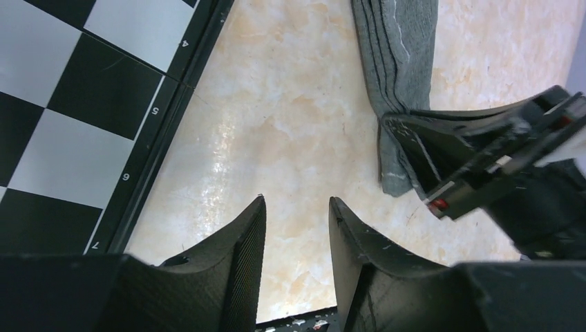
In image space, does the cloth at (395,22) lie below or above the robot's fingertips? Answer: above
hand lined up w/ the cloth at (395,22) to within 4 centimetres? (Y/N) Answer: N
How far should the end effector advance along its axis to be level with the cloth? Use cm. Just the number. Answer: 15.8
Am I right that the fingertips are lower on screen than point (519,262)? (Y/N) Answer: N
